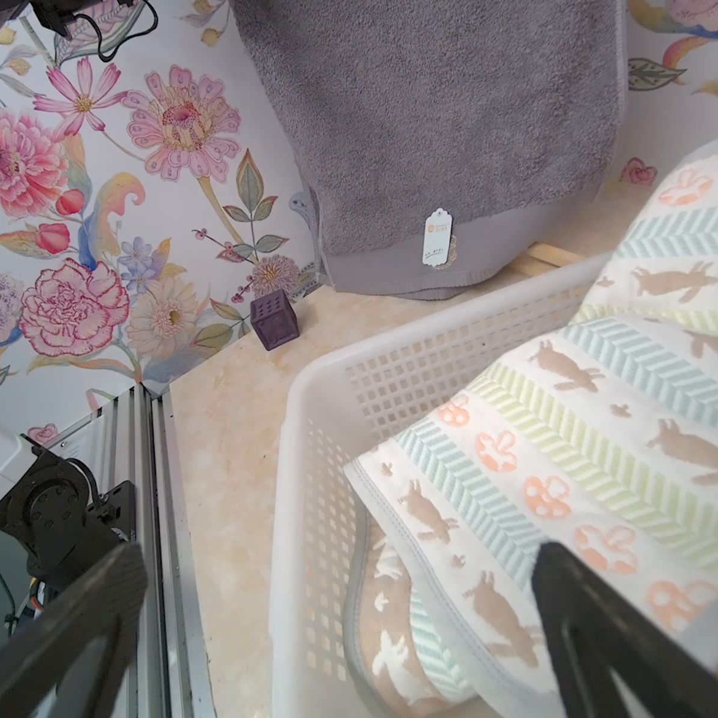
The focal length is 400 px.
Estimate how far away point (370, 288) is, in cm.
60.6
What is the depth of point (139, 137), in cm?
55.4
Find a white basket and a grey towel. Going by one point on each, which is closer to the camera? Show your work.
White basket: pixel (376, 385), depth ≈ 36.4 cm
Grey towel: pixel (456, 106), depth ≈ 45.2 cm
Compare the depths: 36.4 < 45.2
Answer: white basket
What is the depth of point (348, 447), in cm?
36.5
